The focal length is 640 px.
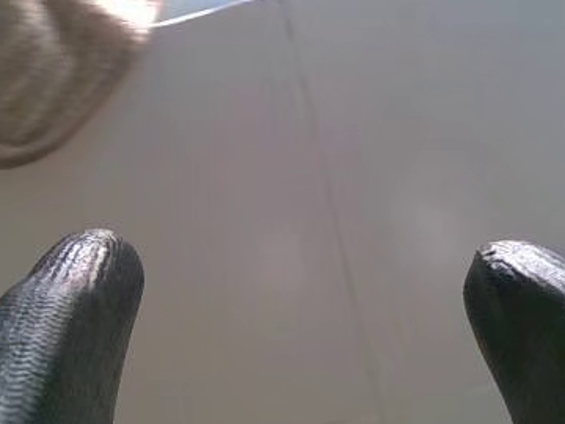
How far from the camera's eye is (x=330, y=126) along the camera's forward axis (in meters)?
0.333

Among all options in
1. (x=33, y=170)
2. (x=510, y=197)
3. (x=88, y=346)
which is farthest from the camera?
(x=510, y=197)

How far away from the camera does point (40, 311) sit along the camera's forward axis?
0.237 feet

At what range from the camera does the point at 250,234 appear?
0.349m

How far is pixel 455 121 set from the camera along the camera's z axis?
34.1 cm

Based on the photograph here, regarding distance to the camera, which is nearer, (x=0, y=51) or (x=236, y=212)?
(x=0, y=51)

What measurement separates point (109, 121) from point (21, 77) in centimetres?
5.6

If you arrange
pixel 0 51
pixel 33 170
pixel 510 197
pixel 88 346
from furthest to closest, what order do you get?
pixel 510 197
pixel 33 170
pixel 0 51
pixel 88 346

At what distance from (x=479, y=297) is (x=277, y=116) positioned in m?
0.237

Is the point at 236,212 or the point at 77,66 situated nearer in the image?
the point at 77,66

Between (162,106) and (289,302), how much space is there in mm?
133

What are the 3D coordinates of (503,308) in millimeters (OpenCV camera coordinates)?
(32, 14, 93)

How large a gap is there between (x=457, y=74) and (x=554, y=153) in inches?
2.94

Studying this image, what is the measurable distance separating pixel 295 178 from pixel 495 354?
0.818 feet

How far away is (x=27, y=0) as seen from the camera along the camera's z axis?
0.854 feet

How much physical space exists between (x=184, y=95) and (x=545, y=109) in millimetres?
193

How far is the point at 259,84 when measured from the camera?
0.319 m

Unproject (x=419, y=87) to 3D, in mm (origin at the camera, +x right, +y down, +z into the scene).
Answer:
(71, -65, 332)

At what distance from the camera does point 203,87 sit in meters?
0.316

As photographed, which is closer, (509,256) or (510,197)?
(509,256)

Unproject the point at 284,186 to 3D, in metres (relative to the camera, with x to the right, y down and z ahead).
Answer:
(0.001, -0.014, 0.341)

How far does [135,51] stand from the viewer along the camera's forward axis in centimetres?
28.7

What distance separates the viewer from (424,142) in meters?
0.343
